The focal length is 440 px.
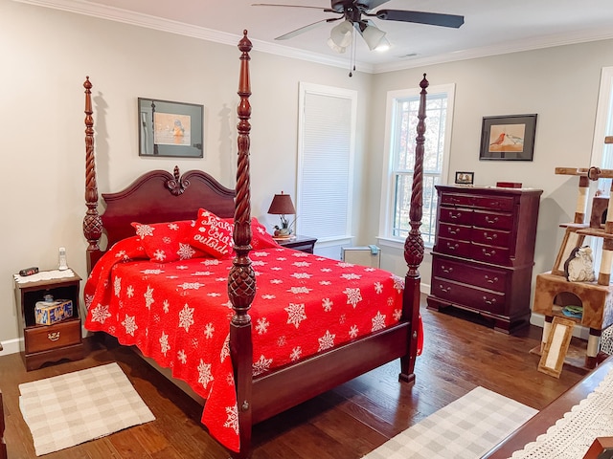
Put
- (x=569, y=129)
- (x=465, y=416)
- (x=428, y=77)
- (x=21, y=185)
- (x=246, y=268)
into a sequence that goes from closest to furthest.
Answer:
1. (x=246, y=268)
2. (x=465, y=416)
3. (x=21, y=185)
4. (x=569, y=129)
5. (x=428, y=77)

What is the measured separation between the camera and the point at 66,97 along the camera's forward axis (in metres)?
3.52

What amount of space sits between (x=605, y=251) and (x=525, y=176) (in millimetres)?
1312

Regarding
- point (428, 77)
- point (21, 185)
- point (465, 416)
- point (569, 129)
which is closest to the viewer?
point (465, 416)

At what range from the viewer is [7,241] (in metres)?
3.37

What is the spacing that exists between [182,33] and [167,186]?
1.41m

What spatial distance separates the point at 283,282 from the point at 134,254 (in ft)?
4.29

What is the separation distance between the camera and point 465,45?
178 inches

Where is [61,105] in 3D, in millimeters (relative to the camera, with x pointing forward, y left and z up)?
(3502, 1949, 988)

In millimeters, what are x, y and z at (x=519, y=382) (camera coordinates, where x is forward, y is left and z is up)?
(3252, -1576, -1130)

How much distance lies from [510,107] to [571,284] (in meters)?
1.97

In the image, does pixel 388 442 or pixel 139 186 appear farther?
pixel 139 186

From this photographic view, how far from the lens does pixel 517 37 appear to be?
418 cm

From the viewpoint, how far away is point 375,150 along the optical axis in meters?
5.83

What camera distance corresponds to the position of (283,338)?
2.44 m

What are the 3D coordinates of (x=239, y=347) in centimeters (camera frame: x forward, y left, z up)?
(216, 33, -58)

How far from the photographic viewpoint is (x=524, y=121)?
4375 millimetres

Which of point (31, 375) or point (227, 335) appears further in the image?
point (31, 375)

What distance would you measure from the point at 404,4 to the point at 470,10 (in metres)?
0.55

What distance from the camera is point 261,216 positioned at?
4.88 m

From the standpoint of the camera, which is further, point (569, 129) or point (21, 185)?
point (569, 129)

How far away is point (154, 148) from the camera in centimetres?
400

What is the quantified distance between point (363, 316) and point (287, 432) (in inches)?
33.5
